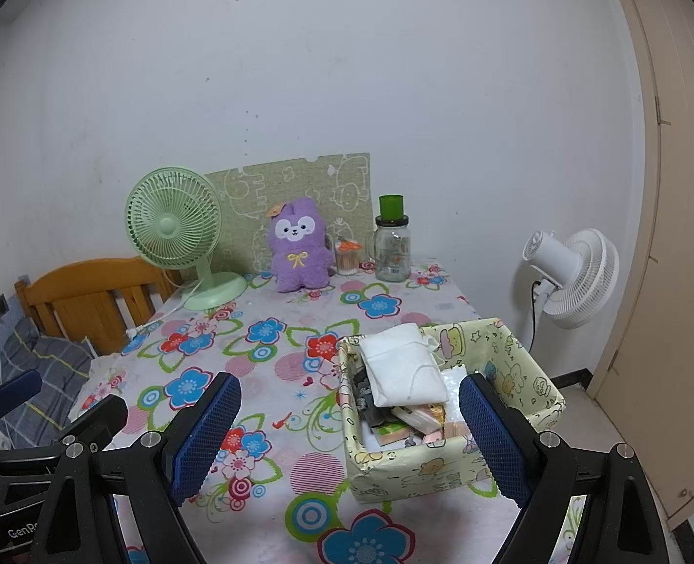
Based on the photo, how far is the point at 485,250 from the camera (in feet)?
2.613

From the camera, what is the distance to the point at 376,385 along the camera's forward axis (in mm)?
254

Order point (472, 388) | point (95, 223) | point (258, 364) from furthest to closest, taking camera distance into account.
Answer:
point (95, 223), point (258, 364), point (472, 388)

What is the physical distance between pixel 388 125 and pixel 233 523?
31.09 inches

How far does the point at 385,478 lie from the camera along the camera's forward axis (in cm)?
18.8

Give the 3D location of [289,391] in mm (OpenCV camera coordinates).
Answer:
(-79, 149, 387)

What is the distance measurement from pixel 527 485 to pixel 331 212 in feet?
2.395

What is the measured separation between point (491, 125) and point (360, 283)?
0.547 metres

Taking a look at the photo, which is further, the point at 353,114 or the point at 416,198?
the point at 416,198

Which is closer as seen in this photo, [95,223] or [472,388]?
[472,388]

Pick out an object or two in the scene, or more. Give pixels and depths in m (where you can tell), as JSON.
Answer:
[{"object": "glass jar", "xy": [393, 248]}, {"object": "purple plush toy", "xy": [299, 253], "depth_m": 0.647}, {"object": "patterned storage box", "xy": [522, 375], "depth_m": 0.261}, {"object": "green desk fan", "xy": [176, 234], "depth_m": 0.510}, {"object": "folded white cloth", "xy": [403, 368], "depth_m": 0.257}]

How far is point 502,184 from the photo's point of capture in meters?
0.719

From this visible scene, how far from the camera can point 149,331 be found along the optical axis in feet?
1.794

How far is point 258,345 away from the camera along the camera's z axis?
19.24 inches

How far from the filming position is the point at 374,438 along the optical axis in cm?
29.7

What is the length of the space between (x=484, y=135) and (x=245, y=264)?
2.395ft

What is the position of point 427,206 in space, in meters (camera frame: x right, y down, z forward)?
(0.208, -0.196, 0.743)

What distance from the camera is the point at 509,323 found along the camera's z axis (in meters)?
0.906
